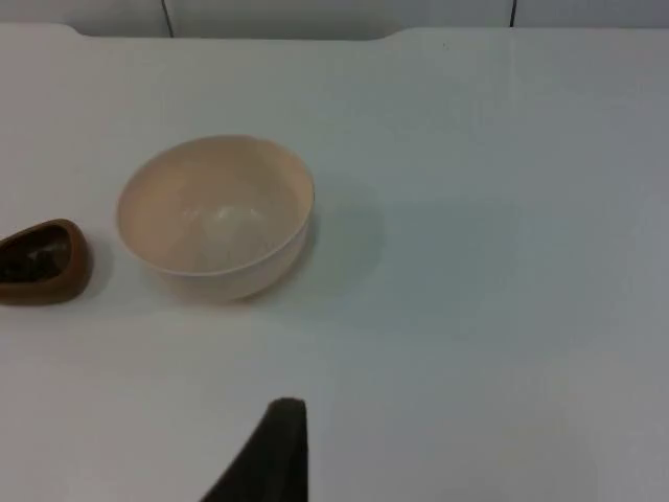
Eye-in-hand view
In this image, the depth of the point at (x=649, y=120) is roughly 595 mm.
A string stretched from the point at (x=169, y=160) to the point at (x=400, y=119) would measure 237 mm.
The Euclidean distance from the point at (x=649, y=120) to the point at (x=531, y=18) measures 191 mm.
